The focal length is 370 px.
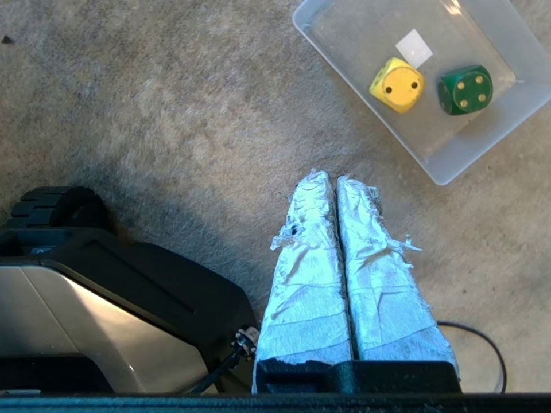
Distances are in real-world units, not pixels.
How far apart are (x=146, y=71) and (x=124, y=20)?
0.063 metres

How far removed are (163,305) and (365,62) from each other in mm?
366

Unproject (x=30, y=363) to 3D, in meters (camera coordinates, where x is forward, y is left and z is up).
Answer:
(0.370, 0.232, -0.150)

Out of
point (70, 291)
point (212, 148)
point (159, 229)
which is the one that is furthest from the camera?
point (159, 229)

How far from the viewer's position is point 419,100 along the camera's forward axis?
18.52 inches

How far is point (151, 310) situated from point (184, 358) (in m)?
0.060

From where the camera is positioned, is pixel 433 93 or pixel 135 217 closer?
pixel 433 93

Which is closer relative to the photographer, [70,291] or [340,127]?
[70,291]

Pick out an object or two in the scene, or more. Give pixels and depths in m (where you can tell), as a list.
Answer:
- clear box (541, 72)
- dark green die (465, 89): 0.415 m
- cable (493, 345)
- yellow die (396, 85): 0.419 m

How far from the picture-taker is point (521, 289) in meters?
0.564

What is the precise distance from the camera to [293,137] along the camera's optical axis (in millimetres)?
505

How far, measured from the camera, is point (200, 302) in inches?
17.12

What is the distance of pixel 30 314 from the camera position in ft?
1.131

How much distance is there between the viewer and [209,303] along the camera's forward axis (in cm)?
45.0

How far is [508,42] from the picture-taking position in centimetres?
41.1

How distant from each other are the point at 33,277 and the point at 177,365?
5.93 inches

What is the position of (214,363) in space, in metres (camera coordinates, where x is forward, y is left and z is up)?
(0.393, 0.063, -0.163)

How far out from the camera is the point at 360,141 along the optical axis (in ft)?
1.638
